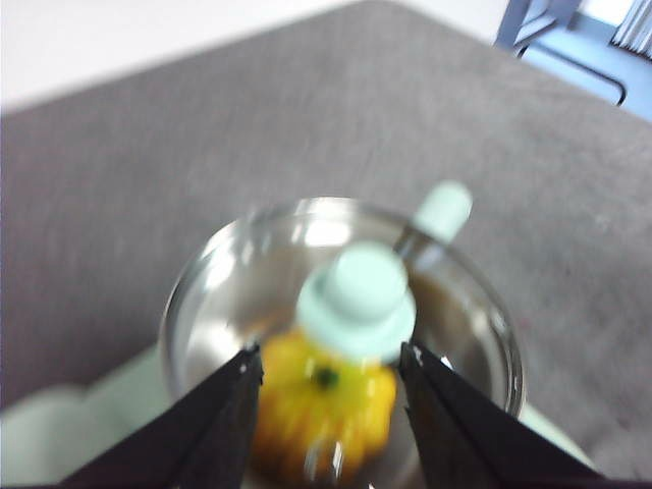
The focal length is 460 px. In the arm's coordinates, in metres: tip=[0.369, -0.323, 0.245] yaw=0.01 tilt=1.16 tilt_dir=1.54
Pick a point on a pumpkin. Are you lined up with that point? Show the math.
Pumpkin: at (307, 409)
Where the gripper would land if lowered vertically: (314, 484)
Offset right in the picture ≈ -0.004 m
Offset up in the picture ≈ 0.028 m
Picture right, in the arm's axes = (cos(yaw), sin(yaw)) = (cos(0.01), sin(0.01)) = (1.000, 0.010)
Picture up, in the arm's axes = (-sin(yaw), cos(yaw)) = (-0.010, 1.000)
Move = offset right × picture right + offset up × picture up = -0.004 × (1.000, 0.010) + 0.028 × (-0.010, 1.000) = (-0.004, 0.028) m
Target = tip + move = (0.369, -0.323) + (-0.004, 0.028) = (0.365, -0.295) m
Length of the move = √((-0.004)² + 0.028²) = 0.028 m
Lined up (within 0.02 m)? 0.028 ≥ 0.02, so no
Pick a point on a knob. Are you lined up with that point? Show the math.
Knob: at (357, 300)
Where the gripper would land if lowered vertically: (314, 484)
Offset right in the picture ≈ 0.010 m
Offset up in the picture ≈ 0.040 m
Picture right, in the arm's axes = (cos(yaw), sin(yaw)) = (cos(0.01), sin(0.01)) = (1.000, 0.010)
Picture up, in the arm's axes = (-sin(yaw), cos(yaw)) = (-0.010, 1.000)
Move = offset right × picture right + offset up × picture up = 0.010 × (1.000, 0.010) + 0.040 × (-0.010, 1.000) = (0.010, 0.040) m
Target = tip + move = (0.369, -0.323) + (0.010, 0.040) = (0.379, -0.283) m
Length of the move = √(0.010² + 0.040²) = 0.041 m
Lined up (within 0.02 m)? 0.041 ≥ 0.02, so no
